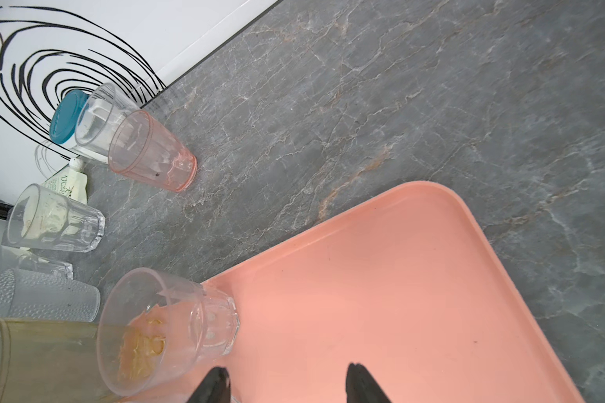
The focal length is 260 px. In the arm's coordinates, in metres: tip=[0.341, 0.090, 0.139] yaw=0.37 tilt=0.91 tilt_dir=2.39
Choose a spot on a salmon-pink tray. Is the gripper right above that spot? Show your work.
Salmon-pink tray: at (389, 290)
Where the gripper would land: (366, 348)
Gap right in the image ≈ 0.022 m
Gap up in the image ≈ 0.039 m
Image right, in the arm's axes = (cos(yaw), sin(yaw)) = (cos(0.37), sin(0.37)) = (0.932, 0.362)
Image up, in the arm's axes = (-sin(yaw), cos(yaw)) = (-0.362, 0.932)
Move = gap right × image right + gap up × image up = 0.022 × (0.932, 0.362) + 0.039 × (-0.362, 0.932) = (0.006, 0.044) m
New position = tip + move = (0.341, 0.090) + (0.006, 0.044) = (0.347, 0.134) m
Distance to move = √(0.006² + 0.044²) = 0.044 m
Lined up (within 0.02 m)? 0.044 ≥ 0.02, so no
